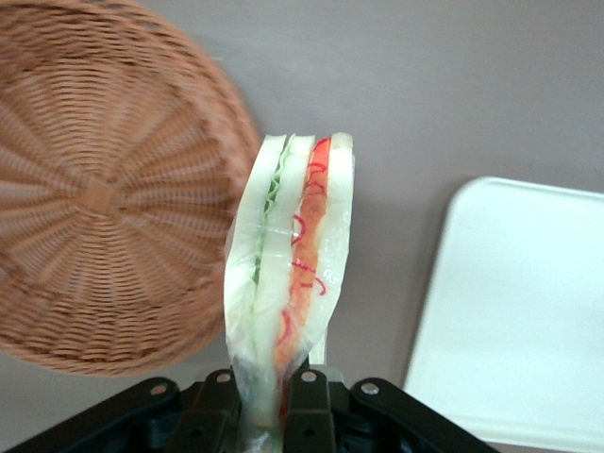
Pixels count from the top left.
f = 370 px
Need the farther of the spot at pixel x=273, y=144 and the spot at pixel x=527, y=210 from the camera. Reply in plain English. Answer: Checking the spot at pixel x=273, y=144 against the spot at pixel x=527, y=210, the farther from the camera turns out to be the spot at pixel x=527, y=210.
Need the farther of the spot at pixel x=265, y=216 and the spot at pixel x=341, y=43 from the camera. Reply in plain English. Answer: Checking the spot at pixel x=265, y=216 against the spot at pixel x=341, y=43, the farther from the camera turns out to be the spot at pixel x=341, y=43.
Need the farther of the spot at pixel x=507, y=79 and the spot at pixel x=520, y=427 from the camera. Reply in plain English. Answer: Checking the spot at pixel x=507, y=79 against the spot at pixel x=520, y=427, the farther from the camera turns out to be the spot at pixel x=520, y=427.
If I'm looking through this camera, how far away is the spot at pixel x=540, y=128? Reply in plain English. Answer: The spot at pixel x=540, y=128 sits 31.0cm from the camera.
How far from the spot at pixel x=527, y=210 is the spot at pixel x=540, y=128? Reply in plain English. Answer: As the crow flies, the spot at pixel x=540, y=128 to the spot at pixel x=527, y=210 is 7.1cm.
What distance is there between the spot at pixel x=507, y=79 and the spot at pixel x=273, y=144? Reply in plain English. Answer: The Euclidean distance from the spot at pixel x=507, y=79 to the spot at pixel x=273, y=144 measures 23.4cm.
